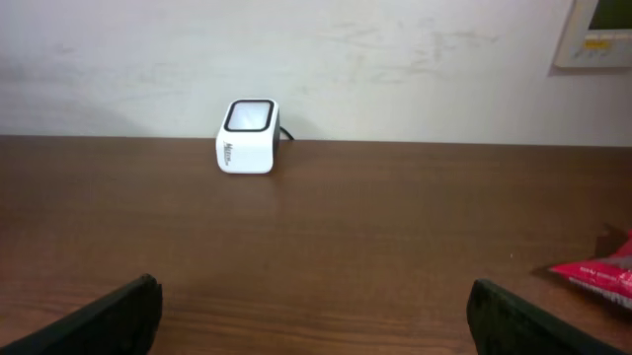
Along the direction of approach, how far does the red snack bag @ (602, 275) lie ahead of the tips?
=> 14.3 cm
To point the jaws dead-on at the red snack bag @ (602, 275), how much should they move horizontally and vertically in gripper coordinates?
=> right: 24.8 cm, then down: 12.0 cm
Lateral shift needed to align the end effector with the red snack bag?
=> right: 24.8 cm
